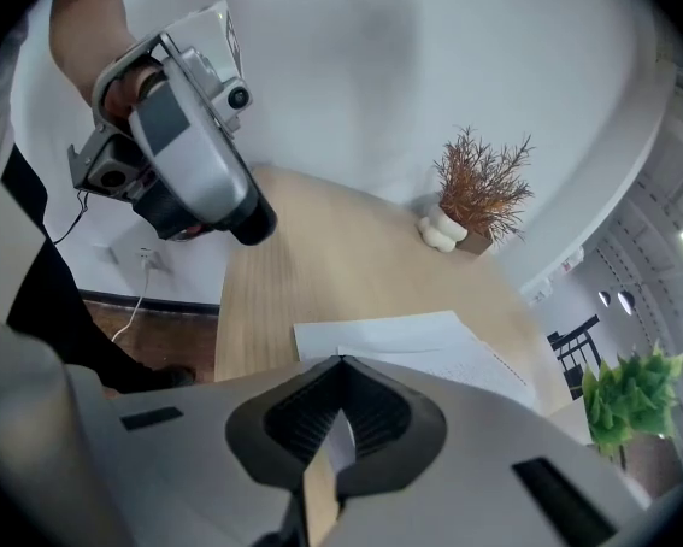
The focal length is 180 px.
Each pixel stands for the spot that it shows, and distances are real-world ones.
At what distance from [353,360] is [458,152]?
407 millimetres

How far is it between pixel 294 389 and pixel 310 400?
0.038ft

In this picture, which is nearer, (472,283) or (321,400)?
(321,400)

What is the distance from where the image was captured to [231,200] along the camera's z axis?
0.192 feet

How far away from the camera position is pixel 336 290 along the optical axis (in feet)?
0.690

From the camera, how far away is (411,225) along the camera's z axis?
17.54 inches

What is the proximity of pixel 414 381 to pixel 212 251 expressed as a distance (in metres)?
0.616

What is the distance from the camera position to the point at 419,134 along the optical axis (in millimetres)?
362

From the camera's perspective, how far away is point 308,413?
76 millimetres

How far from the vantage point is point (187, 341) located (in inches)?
25.29

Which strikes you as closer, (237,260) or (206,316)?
(237,260)

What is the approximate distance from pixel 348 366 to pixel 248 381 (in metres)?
0.054

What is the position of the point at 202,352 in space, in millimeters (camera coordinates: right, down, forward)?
(-596, 344, 649)

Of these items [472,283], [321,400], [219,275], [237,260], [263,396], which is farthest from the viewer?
[219,275]

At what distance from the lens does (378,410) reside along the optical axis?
7.5 cm

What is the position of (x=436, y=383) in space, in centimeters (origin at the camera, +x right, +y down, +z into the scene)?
(4.4, 5.3, 7.3)

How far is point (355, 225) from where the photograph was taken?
326mm

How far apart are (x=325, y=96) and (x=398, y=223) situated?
0.319m

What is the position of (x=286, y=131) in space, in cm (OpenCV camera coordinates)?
(-11.7, -29.3, 31.1)

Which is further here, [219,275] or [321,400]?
[219,275]

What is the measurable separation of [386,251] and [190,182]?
0.962ft

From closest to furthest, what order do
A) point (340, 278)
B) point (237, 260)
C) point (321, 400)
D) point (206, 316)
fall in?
point (321, 400)
point (237, 260)
point (340, 278)
point (206, 316)

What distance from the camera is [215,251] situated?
1.640ft
